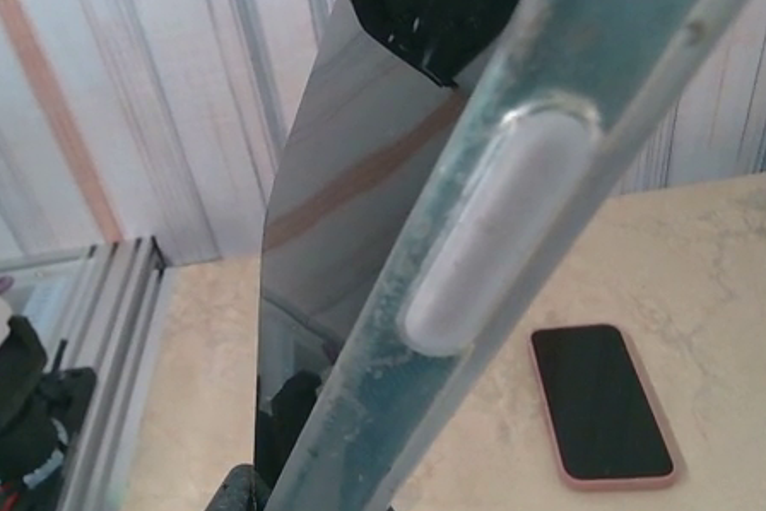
Operator: Would pulling the pink case at (648, 482) to the right bring it closer to the centre of the photo?
Robot: No
Operator: If the camera were level and pointing due south, would the pink case at (648, 482) be toward the west or east?
Robot: West
